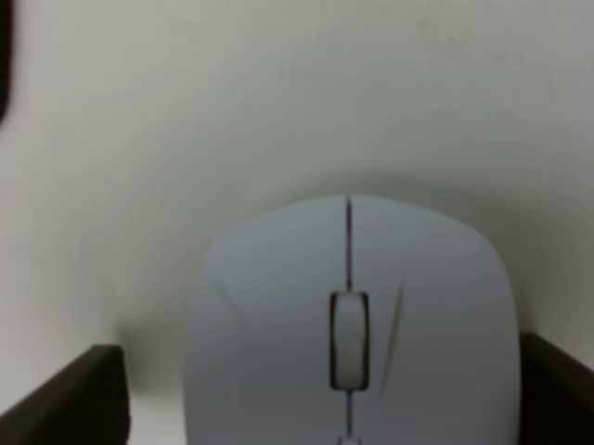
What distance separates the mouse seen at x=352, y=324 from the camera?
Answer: Depth: 0.097m.
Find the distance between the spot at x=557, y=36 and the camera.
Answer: I'd estimate 0.092m.
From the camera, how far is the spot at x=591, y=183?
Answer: I'd estimate 0.102m.
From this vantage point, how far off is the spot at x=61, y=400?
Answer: Roughly 0.100m.
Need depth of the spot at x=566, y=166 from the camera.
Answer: Close to 0.101m.
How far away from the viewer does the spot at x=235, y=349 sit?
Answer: 0.098m, roughly.
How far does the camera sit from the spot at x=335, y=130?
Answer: 0.101m or so.
